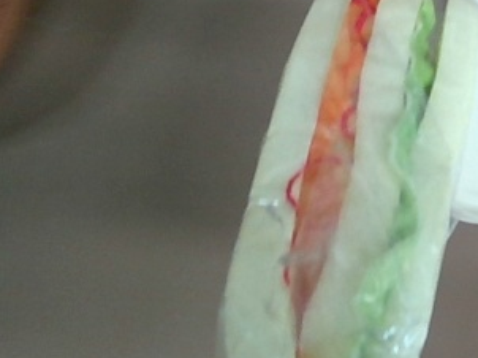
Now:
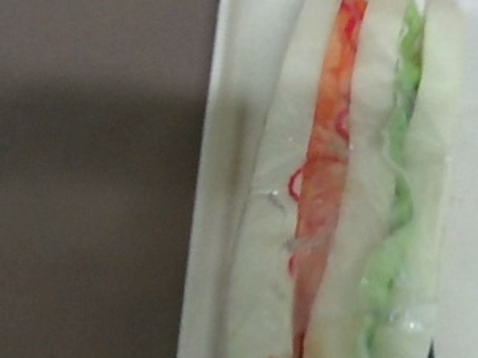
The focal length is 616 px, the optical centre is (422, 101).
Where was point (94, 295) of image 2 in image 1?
hidden
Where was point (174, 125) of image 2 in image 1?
out of view
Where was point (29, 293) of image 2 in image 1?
hidden
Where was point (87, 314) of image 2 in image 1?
hidden
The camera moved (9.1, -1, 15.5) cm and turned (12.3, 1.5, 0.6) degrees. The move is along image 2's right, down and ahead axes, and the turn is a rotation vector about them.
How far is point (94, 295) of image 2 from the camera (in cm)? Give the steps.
Match in image 1: hidden, so can't triangulate
Estimated depth ≈ 22.1 cm
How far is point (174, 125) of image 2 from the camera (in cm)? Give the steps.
Match in image 1: out of view, so can't triangulate
Estimated depth ≈ 22.2 cm
